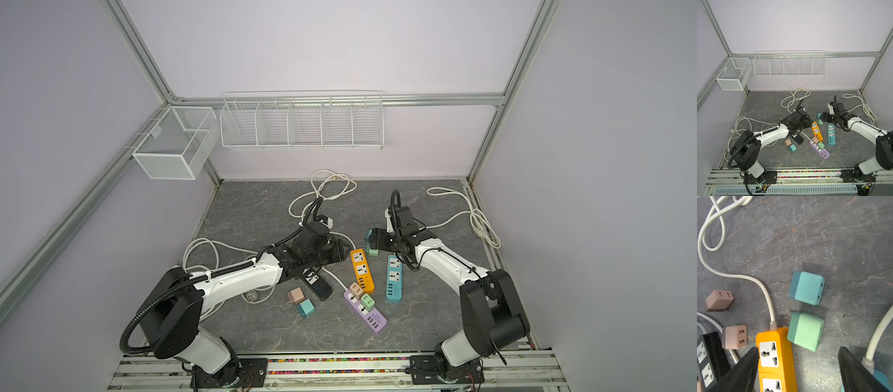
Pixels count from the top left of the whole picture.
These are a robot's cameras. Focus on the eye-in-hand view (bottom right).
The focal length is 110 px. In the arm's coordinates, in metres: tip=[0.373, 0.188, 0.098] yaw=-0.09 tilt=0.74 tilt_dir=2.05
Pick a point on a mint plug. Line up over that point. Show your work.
Mint plug: pixel (806, 331)
Spot straight below the gripper: (815, 337)
Gap right in the picture ≈ -0.013 m
Gap up in the picture ≈ 0.006 m
Picture right, in the arm's axes = (cos(yaw), sin(yaw)) = (cos(-0.09), sin(-0.09)) = (0.996, -0.090)
Picture up, in the arm's axes = (-sin(yaw), cos(yaw)) = (0.090, 0.996)
Move = gap right * picture right + gap up * picture up = -0.013 * (0.996, -0.090) + 0.006 * (0.090, 0.996) = (-0.012, 0.007) m
New position = tip + move = (0.373, 0.188) + (-0.012, 0.007) = (0.361, 0.195) m
Length of the move = sqrt((-0.012)^2 + 0.007^2) = 0.014 m
Already lined up (within 0.02 m)? 0.014 < 0.02, so yes
